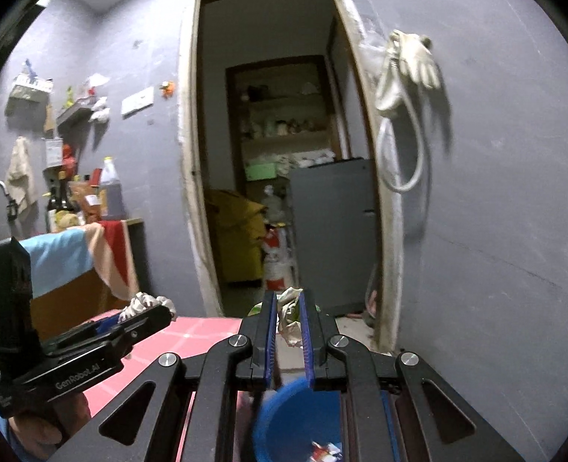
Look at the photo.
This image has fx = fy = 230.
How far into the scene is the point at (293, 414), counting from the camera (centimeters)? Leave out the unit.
32.5
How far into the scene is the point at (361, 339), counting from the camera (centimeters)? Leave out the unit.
100.4
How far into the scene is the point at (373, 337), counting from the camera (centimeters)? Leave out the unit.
95.5
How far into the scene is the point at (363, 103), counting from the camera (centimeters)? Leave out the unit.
76.3
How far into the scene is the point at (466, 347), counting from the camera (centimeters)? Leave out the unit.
43.3
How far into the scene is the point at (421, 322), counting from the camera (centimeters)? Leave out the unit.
73.7
